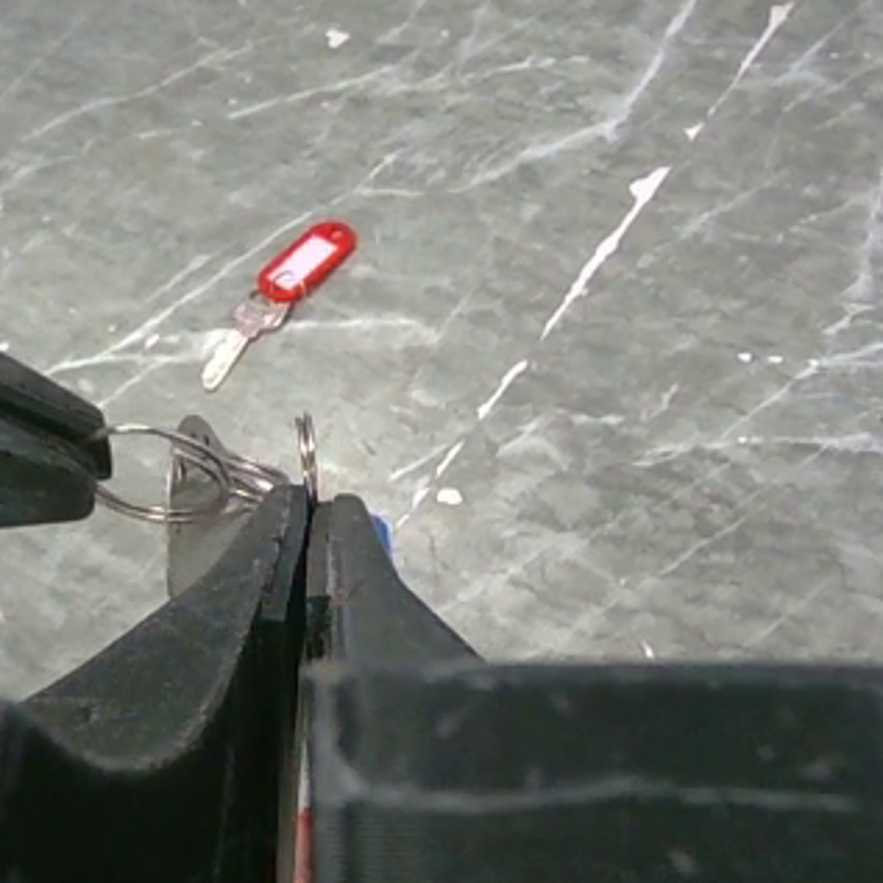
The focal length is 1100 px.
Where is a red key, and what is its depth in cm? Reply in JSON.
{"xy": [310, 263], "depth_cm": 45.8}
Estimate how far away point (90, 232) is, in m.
0.494
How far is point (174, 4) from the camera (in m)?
0.576
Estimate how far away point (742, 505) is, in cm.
37.3
